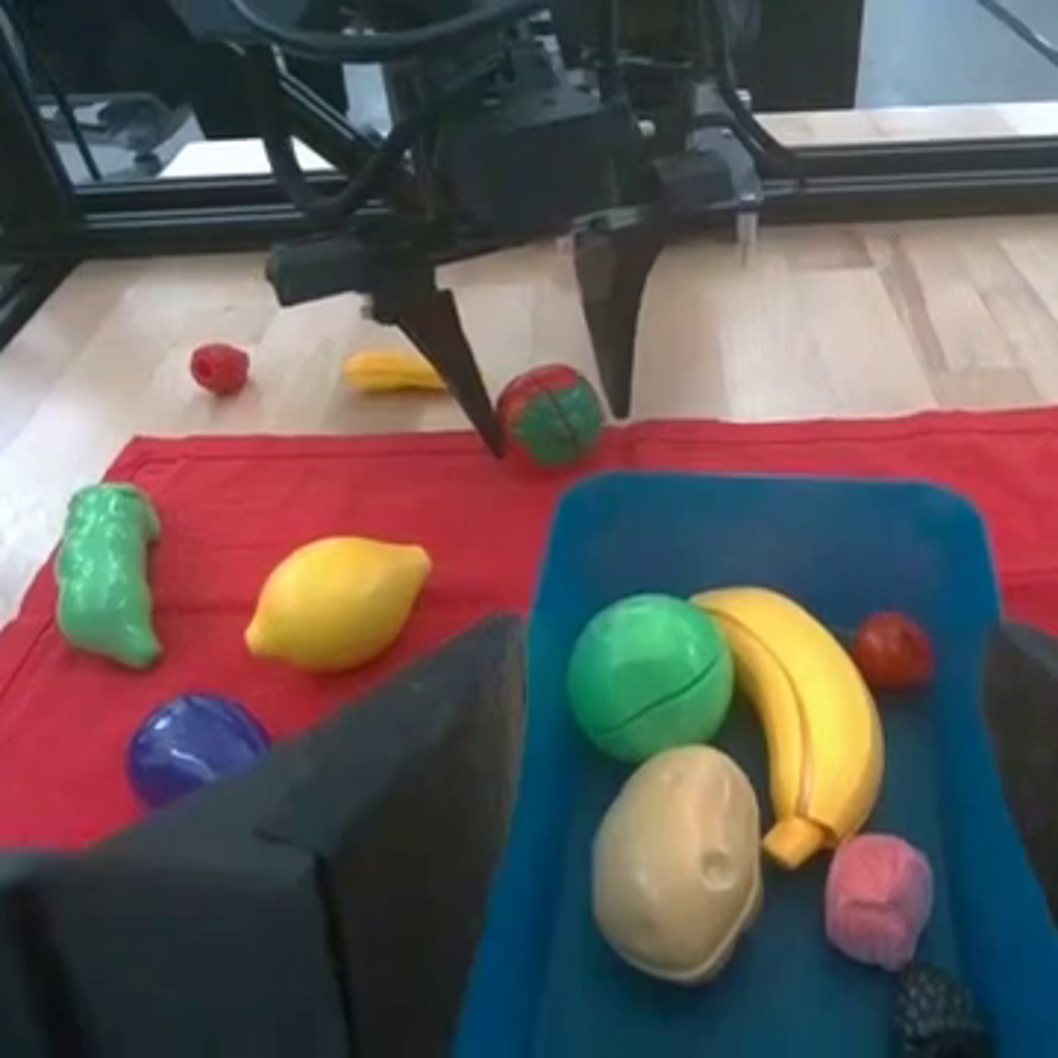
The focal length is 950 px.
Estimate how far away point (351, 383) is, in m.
0.453
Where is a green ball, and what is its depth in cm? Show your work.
Pixel: (648, 671)
Endpoints: (568, 698), (726, 652)
Size in the image = √((726 - 568)² + (698 - 652)²) = 165 px
True size ≈ 4.7 cm
Depth = focal length · true size / size in the image = 950 · 4.7 / 165 = 27.1 cm
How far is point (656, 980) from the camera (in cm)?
24.2
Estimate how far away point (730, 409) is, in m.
0.432
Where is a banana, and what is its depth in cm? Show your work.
Pixel: (797, 674)
Endpoints: (765, 590), (838, 838)
Size in the image = √((838 - 765)² + (838 - 590)²) = 259 px
True size ≈ 7.9 cm
Depth = focal length · true size / size in the image = 950 · 7.9 / 259 = 29.0 cm
